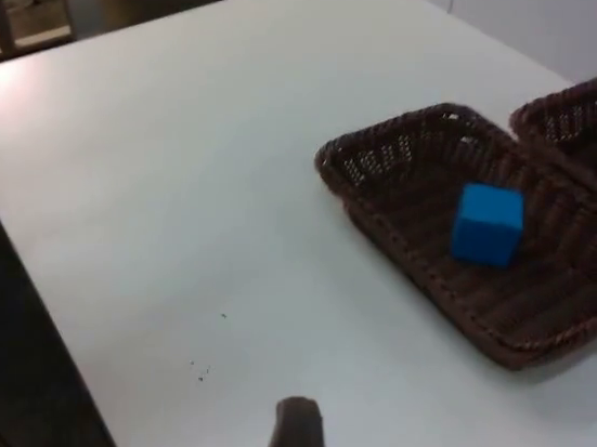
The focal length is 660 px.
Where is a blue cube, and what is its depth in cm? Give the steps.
Location: (487, 232)
Opposite edges: (481, 263), (495, 188)
Apparent size = √((495 − 481)² + (263 − 188)²) = 76 px
Actual size ≈ 6.9 cm
Depth = focal length × actual size / apparent size = 660 × 6.9 / 76 = 59.9 cm
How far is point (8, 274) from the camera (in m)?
1.61
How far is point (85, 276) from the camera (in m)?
0.62
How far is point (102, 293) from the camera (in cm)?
60.6
